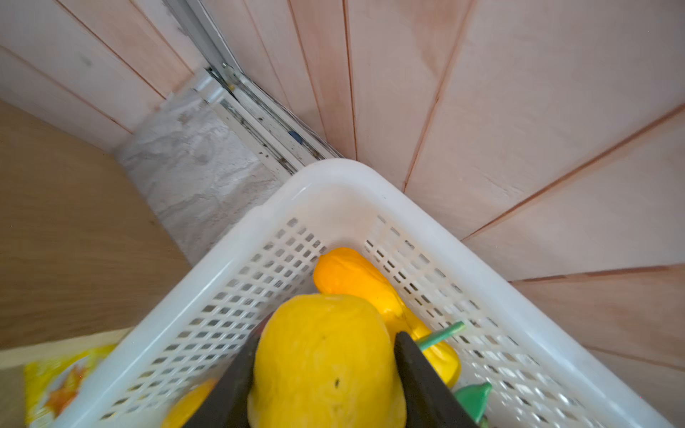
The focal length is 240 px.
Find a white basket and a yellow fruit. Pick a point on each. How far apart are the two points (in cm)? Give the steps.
White basket: at (336, 207), depth: about 15.4 cm
Yellow fruit: at (326, 376), depth: about 6.6 cm
Difference in the image plane: about 4.5 cm
Depth difference = 15.4 - 6.6 = 8.8 cm
Straight-line distance = sqrt(difference in the image plane^2 + depth difference^2) = sqrt(4.5^2 + 8.8^2) = 9.9 cm
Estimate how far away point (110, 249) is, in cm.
18.1
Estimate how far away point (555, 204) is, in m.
0.12
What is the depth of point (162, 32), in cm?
30.9
